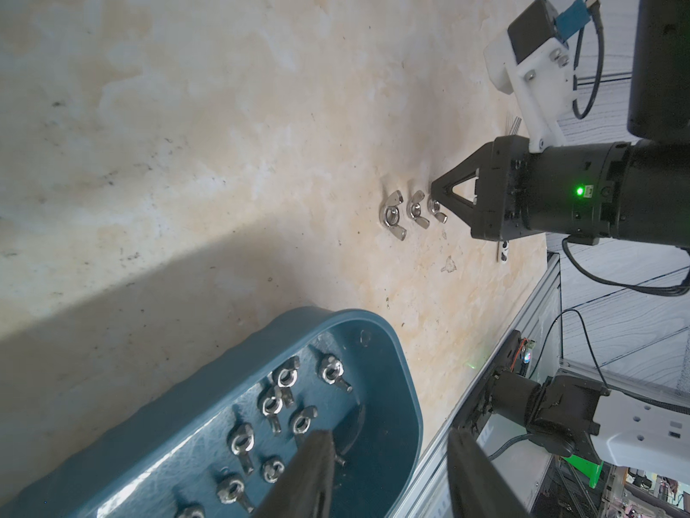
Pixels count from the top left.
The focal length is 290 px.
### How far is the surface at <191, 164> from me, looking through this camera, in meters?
0.167 m

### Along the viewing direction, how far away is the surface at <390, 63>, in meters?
0.238 m

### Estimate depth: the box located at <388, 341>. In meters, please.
0.183 m

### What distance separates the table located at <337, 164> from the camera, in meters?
0.220 m

